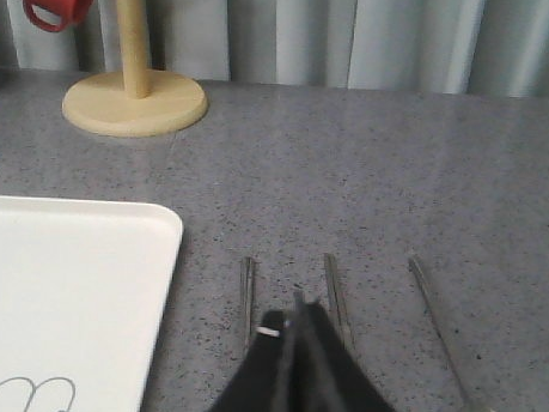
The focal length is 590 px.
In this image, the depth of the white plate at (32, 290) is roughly 0.394 m.
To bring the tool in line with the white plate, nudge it left.
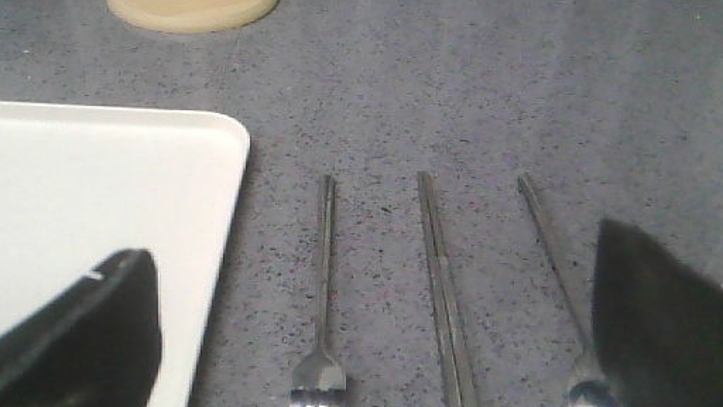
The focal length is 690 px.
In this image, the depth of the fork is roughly 0.308 m.
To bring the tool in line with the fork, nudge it left.
